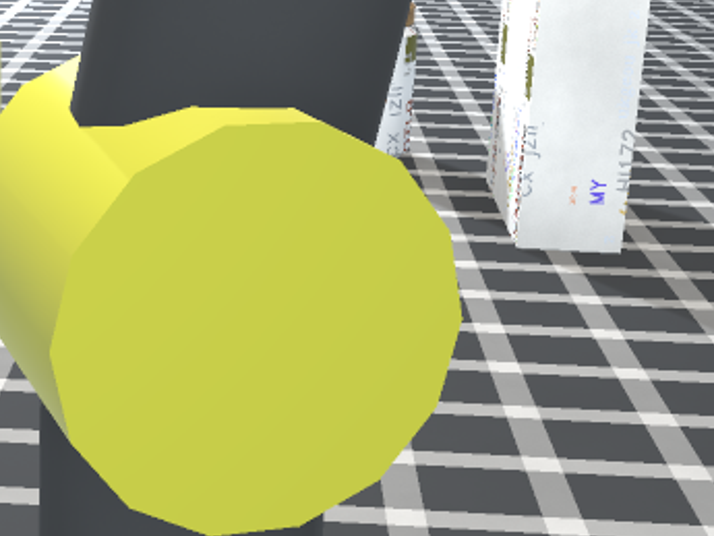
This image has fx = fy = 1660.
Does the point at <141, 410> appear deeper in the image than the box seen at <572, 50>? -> no
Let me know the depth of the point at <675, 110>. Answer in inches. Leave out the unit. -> 54.8
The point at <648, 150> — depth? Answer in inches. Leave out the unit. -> 48.4
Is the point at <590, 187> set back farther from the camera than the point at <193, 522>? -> yes
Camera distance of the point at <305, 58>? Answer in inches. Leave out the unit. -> 12.5
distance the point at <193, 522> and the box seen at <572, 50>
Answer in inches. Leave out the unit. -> 24.8
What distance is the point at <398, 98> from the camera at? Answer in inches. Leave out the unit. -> 44.4
